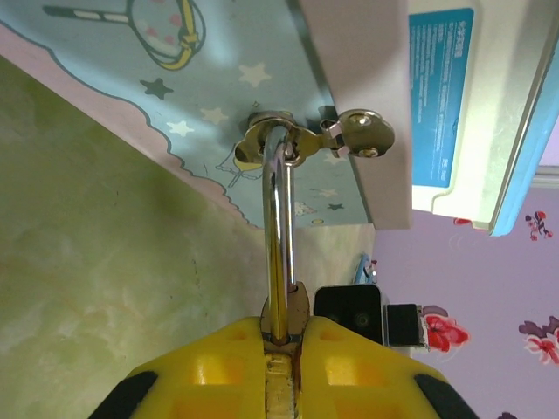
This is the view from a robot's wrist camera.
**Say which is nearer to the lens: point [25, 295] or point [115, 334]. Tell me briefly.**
Point [25, 295], it seems.

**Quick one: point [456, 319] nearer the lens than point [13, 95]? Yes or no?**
no

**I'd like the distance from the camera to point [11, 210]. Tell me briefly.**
Roughly 86 mm from the viewpoint.

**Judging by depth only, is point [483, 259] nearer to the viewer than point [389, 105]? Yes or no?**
no

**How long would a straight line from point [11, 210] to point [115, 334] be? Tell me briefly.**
About 56 mm apart.

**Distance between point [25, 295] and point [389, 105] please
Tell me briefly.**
Somewhere around 103 mm.

